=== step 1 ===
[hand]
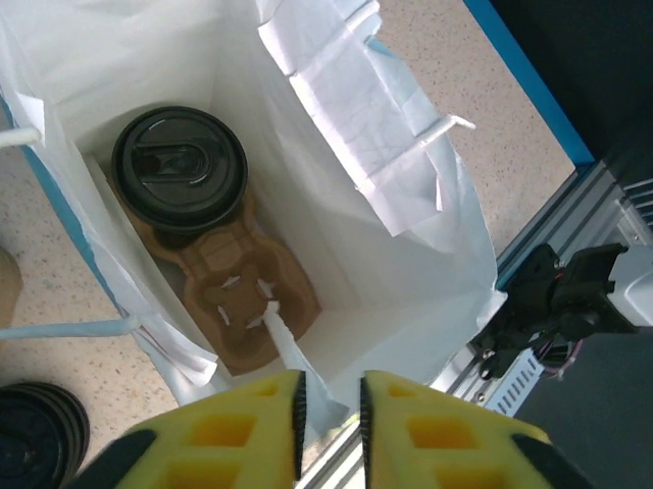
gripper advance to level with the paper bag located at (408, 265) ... 5 inches
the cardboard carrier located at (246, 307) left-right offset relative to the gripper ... left: 3 inches
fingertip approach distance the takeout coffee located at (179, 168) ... 7 inches
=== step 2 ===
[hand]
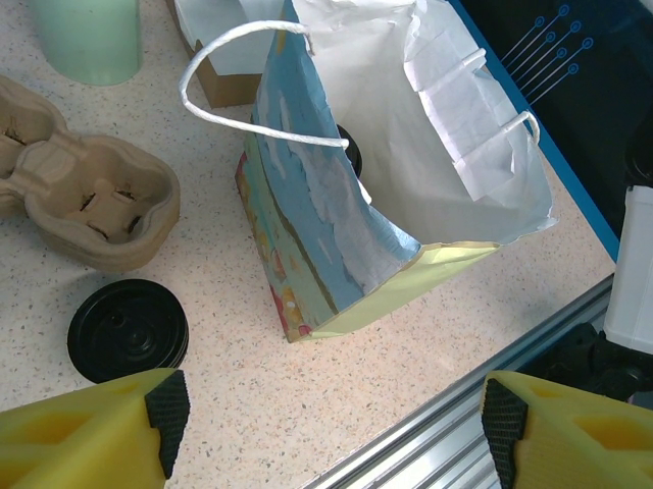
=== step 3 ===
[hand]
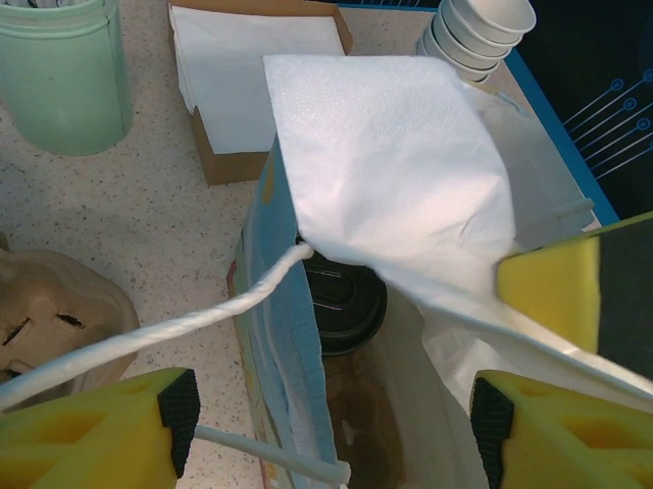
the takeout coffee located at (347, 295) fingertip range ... 7 inches
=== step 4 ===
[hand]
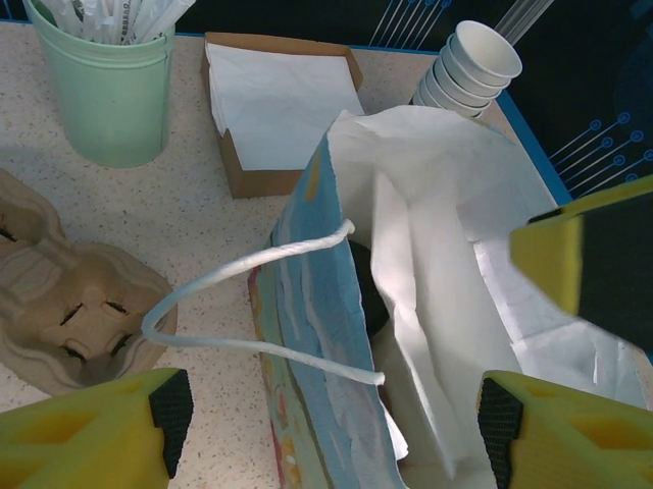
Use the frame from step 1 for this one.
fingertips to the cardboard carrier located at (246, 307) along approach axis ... 9 inches
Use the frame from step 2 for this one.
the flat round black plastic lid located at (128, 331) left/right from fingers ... left: 7 inches
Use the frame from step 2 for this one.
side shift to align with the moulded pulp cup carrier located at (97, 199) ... left: 9 inches
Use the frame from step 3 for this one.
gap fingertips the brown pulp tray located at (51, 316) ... 11 inches
